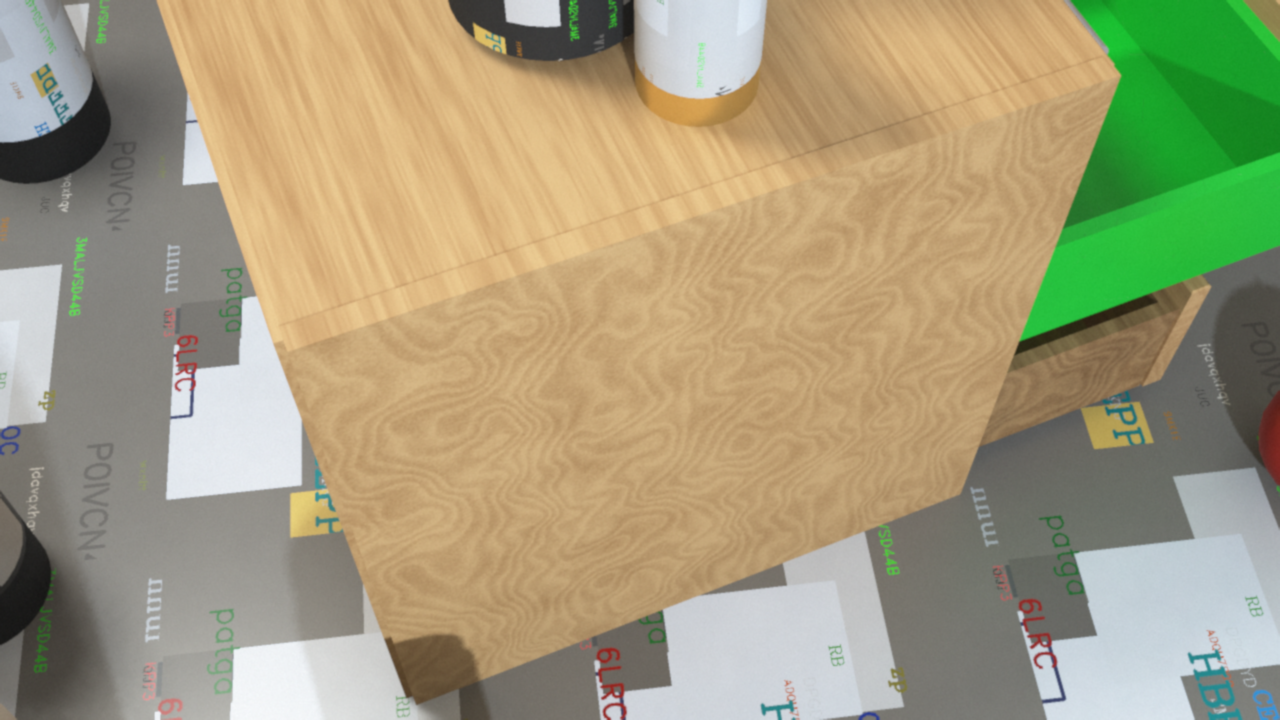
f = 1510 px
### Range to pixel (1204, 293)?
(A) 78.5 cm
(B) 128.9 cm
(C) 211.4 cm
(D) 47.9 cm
(A) 78.5 cm

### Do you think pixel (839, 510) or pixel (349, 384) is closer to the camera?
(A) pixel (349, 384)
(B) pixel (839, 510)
(A) pixel (349, 384)

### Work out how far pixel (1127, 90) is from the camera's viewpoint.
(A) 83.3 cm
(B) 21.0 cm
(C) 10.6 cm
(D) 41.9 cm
(A) 83.3 cm

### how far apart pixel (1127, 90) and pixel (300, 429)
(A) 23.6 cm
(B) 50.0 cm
(B) 50.0 cm

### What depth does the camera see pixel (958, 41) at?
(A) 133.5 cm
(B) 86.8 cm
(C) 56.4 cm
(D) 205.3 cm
(C) 56.4 cm

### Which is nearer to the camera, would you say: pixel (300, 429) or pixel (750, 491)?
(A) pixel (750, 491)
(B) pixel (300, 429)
(A) pixel (750, 491)

